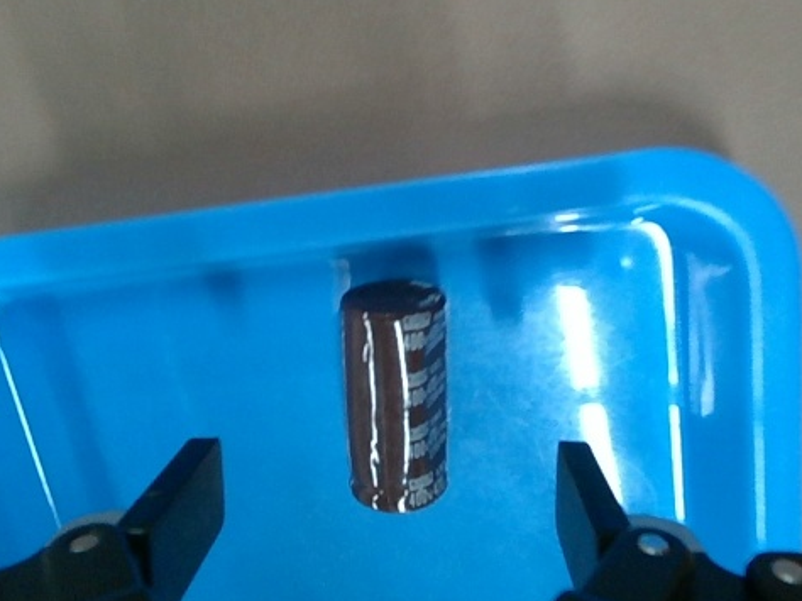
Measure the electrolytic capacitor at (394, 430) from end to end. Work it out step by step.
Real size ≈ 6.7 cm
Opposite edges: (392, 280), (396, 513)
Size in pixels = sqrt((396 - 392)^2 + (513 - 280)^2) = 233 px
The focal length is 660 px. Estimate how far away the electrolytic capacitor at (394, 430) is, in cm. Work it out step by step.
Depth = focal length * real size / size in pixels = 660 * 6.7 / 233 = 19.0 cm
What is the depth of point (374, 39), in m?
0.183
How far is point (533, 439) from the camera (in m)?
0.209
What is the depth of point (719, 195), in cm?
15.5
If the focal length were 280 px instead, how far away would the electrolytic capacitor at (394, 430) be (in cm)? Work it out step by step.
Depth = focal length * real size / size in pixels = 280 * 6.7 / 233 = 8.1 cm
